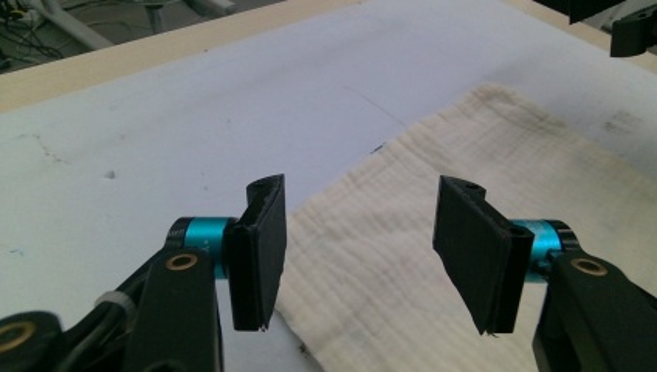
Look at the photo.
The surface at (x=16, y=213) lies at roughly 18 centimetres from the camera.
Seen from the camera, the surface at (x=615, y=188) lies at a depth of 26 centimetres.
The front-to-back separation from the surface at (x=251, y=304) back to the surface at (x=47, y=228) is 11 centimetres.
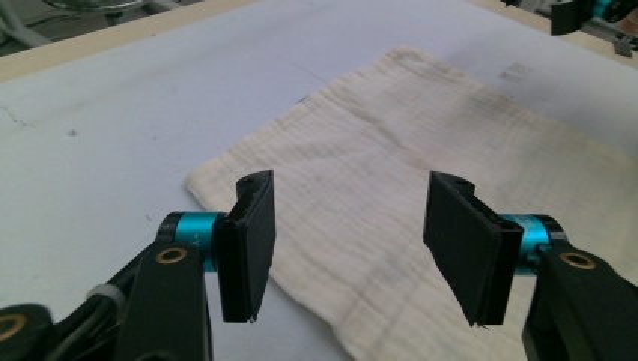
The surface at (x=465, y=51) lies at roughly 38 centimetres from the camera.
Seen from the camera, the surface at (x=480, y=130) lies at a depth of 29 centimetres.
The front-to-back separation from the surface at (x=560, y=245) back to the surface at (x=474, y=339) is 10 centimetres.
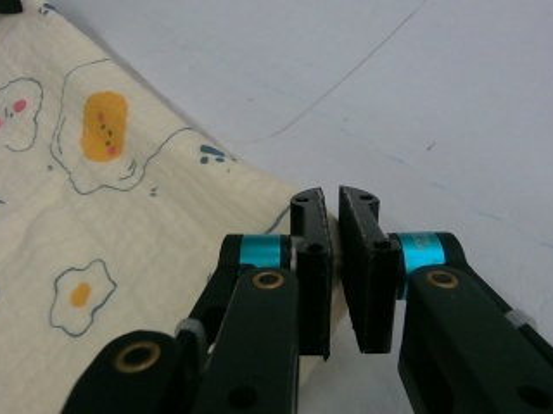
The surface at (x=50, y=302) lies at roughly 14 centimetres from the camera.
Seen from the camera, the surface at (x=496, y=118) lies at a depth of 14 centimetres.
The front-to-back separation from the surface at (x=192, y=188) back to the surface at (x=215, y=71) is 5 centimetres.
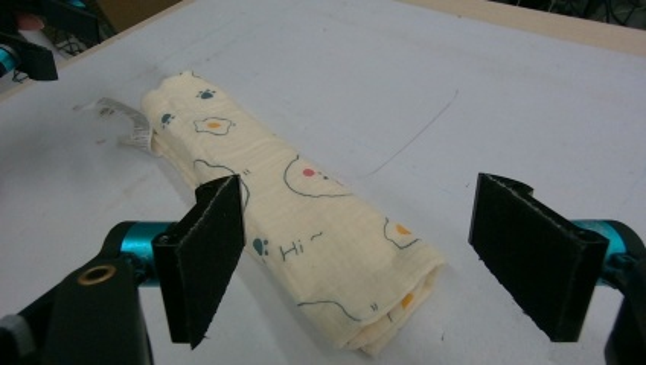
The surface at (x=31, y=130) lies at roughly 37 centimetres from the camera.
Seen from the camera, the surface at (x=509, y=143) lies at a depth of 23 centimetres.
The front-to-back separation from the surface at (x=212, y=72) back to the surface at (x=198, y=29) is 8 centimetres.
